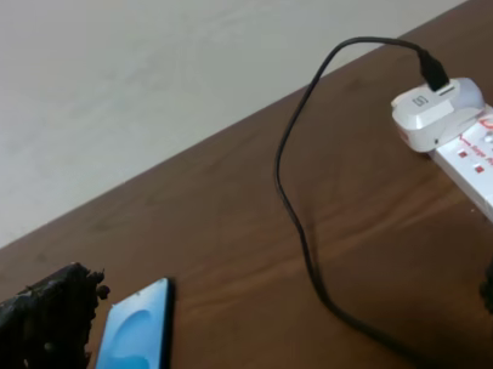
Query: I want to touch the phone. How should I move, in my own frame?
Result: I'd say 124 mm to the left, 218 mm down and 178 mm forward.
